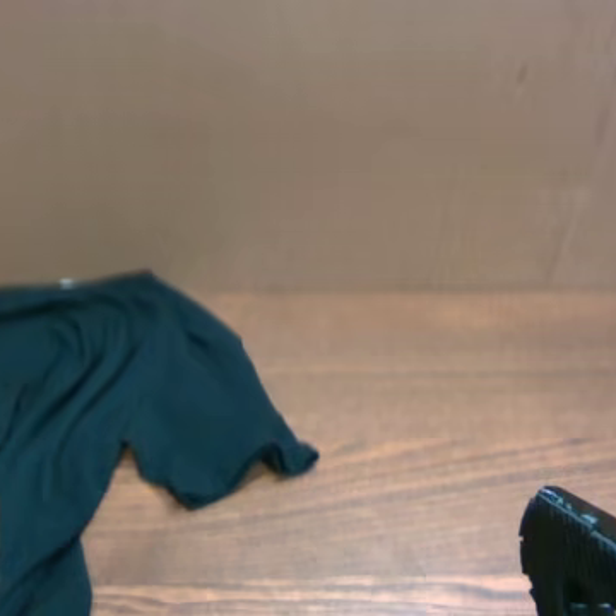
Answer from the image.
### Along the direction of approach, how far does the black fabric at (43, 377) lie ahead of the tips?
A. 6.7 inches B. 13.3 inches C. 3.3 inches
B. 13.3 inches

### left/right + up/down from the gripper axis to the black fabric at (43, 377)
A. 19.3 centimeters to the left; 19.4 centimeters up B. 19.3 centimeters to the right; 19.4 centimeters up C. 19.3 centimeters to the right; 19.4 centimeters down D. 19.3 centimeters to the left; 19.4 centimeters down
D. 19.3 centimeters to the left; 19.4 centimeters down

